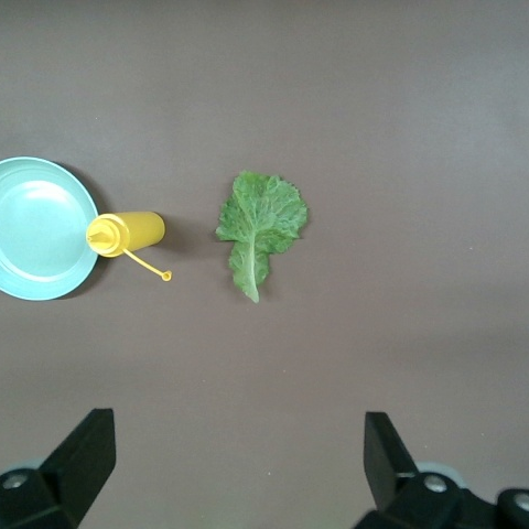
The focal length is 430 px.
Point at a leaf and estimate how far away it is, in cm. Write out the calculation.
Location: (265, 214)
Edges: (230, 266), (285, 179)
Apparent size = √((285 - 230)² + (266 - 179)²) = 103 px
Physical size ≈ 13.9 cm
Distance from the camera = focal length · physical size / apparent size = 430 · 13.9 / 103 = 58.0 cm
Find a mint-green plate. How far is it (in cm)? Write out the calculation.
Location: (28, 214)
Edges: (29, 158), (29, 299)
Apparent size = 299 - 158 = 141 px
Physical size ≈ 19.8 cm
Distance from the camera = focal length · physical size / apparent size = 430 · 19.8 / 141 = 60.4 cm
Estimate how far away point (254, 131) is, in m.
0.572
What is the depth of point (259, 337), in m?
0.617
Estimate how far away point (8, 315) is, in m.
0.637
